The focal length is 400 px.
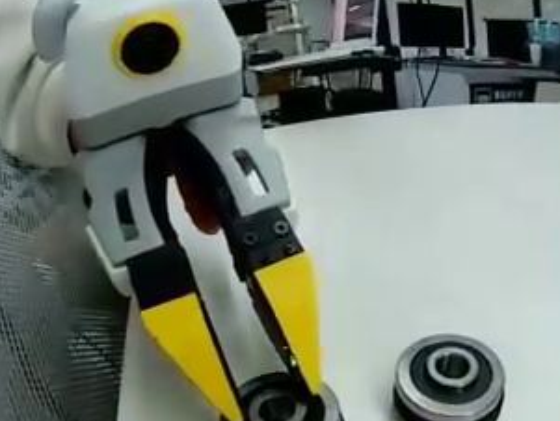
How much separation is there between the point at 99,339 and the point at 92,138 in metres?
0.136

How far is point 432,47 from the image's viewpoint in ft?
8.353

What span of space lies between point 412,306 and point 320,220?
120 millimetres

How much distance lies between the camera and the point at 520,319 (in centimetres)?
16.3

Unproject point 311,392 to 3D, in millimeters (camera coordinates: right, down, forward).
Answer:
(11, 59, 120)

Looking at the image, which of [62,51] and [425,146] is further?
[425,146]

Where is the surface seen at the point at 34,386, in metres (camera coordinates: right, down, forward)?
(-0.120, 0.080, 0.149)

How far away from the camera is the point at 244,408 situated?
0.121 metres

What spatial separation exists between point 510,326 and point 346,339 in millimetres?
82

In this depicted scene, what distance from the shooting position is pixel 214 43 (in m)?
0.151

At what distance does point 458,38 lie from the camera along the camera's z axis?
253.6 centimetres

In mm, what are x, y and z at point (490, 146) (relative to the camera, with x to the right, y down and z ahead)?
(258, -87, 436)

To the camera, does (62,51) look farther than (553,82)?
No

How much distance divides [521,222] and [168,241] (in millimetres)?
247

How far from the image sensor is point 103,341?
22.6cm

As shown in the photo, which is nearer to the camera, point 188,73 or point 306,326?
point 306,326

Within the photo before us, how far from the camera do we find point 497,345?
0.152 metres

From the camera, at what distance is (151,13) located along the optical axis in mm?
129

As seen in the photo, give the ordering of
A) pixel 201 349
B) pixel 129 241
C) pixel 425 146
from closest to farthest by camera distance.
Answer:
pixel 201 349, pixel 129 241, pixel 425 146

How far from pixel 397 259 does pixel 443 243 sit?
3.8cm

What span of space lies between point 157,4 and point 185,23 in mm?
14

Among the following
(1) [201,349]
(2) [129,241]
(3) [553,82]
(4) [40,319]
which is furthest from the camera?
(3) [553,82]

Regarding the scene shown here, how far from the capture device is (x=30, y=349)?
16.1 cm
